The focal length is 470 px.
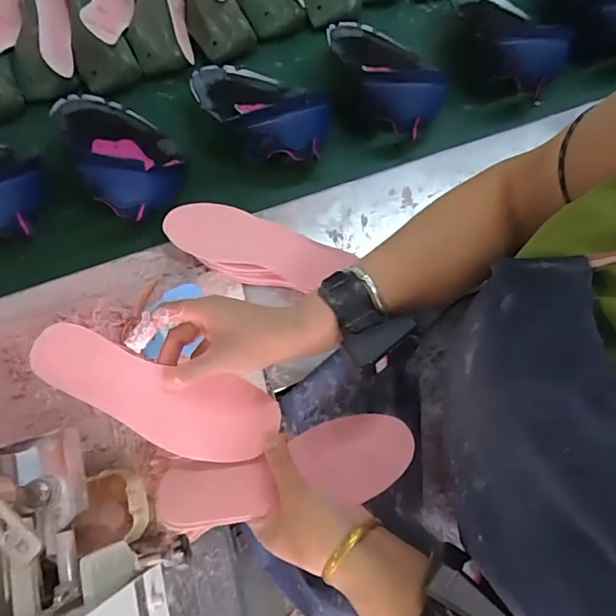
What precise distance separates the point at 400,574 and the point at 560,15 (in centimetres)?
84.4

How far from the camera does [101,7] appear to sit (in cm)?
74.2

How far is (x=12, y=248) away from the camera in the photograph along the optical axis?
694 millimetres

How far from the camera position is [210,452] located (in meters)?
0.419

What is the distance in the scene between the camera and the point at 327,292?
0.405 metres

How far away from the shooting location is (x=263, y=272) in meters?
0.606

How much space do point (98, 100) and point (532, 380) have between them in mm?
747

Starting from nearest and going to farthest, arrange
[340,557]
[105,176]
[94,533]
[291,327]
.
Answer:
[340,557] < [291,327] < [94,533] < [105,176]

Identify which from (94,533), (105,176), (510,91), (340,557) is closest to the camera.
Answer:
(340,557)

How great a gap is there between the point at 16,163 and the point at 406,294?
0.642m

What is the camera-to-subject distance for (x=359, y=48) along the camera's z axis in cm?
77.2

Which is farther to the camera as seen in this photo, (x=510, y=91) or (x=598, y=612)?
(x=510, y=91)

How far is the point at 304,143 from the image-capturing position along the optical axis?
25.63 inches

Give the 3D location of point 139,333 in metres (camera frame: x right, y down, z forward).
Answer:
(-0.150, 0.023, 0.421)

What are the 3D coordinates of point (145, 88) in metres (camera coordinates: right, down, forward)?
(-0.262, -0.354, 0.763)

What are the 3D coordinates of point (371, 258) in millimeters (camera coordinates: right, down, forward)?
(56, -44, 421)

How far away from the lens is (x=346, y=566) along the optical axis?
1.133 ft

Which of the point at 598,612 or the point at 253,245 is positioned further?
the point at 253,245

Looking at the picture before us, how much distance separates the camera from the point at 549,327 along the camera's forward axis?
0.243 metres

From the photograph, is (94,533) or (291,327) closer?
(291,327)

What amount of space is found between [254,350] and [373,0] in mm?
720

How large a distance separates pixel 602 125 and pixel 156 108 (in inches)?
25.70

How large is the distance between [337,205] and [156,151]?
0.957ft
